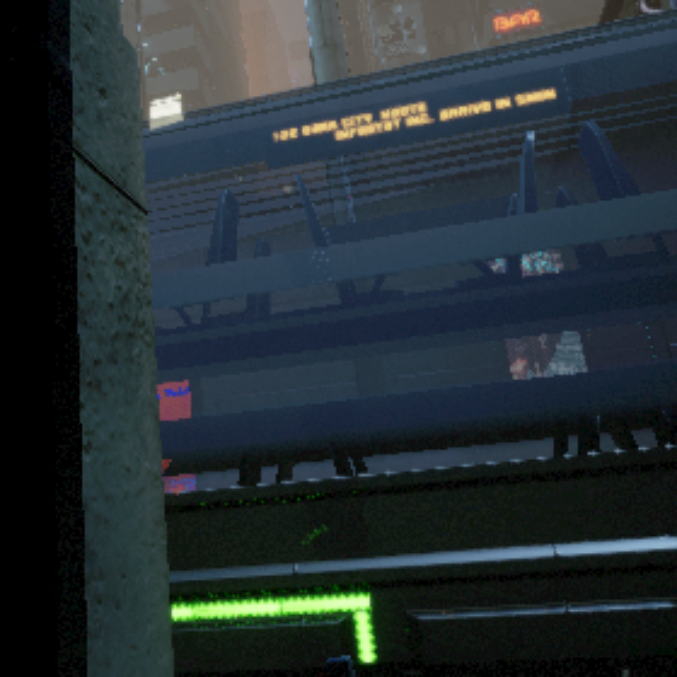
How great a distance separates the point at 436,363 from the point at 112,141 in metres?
26.9

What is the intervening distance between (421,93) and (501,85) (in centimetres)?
108

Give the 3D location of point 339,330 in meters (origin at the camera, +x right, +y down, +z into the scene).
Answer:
(-0.03, -0.08, 5.60)

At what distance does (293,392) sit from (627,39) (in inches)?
946

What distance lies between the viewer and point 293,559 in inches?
175

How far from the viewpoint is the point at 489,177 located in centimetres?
3021

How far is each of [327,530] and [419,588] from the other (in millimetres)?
549

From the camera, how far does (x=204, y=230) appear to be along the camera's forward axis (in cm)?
3118

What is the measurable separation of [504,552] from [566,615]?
15.3 inches

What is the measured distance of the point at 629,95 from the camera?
20.3 metres

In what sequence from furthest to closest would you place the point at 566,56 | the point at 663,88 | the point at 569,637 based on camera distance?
the point at 663,88 > the point at 566,56 > the point at 569,637

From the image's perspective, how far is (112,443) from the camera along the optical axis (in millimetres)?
2089

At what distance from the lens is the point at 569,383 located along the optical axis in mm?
4622

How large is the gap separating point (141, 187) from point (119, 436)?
922 mm

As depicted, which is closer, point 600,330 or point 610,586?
point 610,586

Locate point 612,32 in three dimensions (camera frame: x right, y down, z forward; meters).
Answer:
(1.99, -2.29, 5.89)

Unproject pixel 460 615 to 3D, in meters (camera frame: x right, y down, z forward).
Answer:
(0.58, 1.39, 4.29)

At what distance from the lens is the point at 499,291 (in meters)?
5.28

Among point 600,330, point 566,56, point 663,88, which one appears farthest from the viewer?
point 600,330

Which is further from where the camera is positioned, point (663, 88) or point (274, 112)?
point (663, 88)

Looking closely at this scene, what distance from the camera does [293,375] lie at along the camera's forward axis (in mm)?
29497

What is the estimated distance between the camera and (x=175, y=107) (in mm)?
44056
